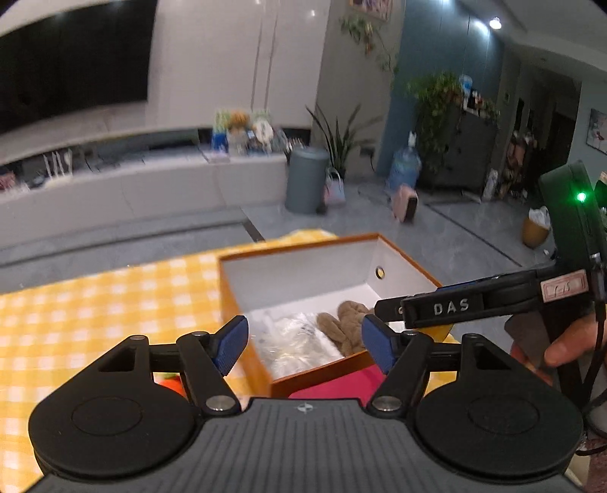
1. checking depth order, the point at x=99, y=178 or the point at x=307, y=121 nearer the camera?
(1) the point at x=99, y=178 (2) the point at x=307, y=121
(1)
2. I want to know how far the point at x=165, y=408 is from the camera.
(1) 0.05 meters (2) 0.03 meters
(1)
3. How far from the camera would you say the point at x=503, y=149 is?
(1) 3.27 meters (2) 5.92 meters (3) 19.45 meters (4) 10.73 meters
(1)
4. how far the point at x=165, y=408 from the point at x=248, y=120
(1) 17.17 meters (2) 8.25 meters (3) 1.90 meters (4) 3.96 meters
(3)
